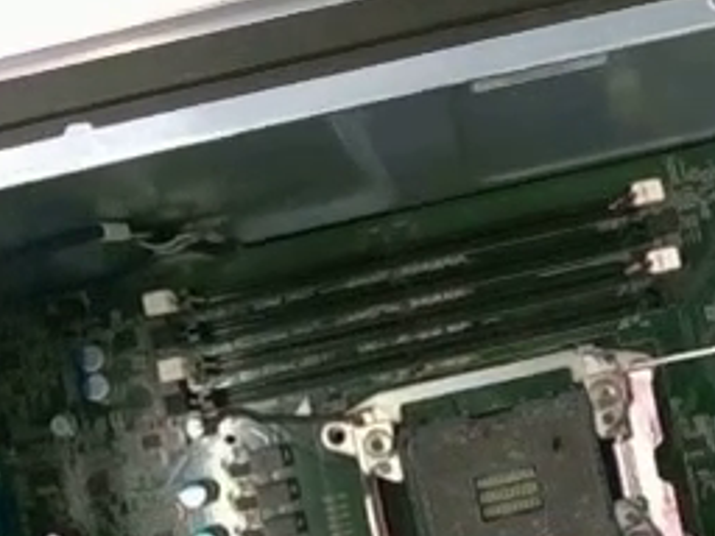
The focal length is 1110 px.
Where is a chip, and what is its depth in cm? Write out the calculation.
Position in the image: (509, 478)
Edges: (413, 500), (605, 466)
Span in pixels = sqrt((605 - 413)**2 + (500 - 466)**2) = 195 px
True span ~ 5.8 cm
Depth = focal length * true span / span in pixels = 1110 * 5.8 / 195 = 33.0 cm
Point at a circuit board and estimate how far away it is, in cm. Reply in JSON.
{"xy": [199, 478], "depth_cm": 33.6}
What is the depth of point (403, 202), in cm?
33.6
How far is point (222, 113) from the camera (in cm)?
19.5
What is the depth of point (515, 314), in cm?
33.8
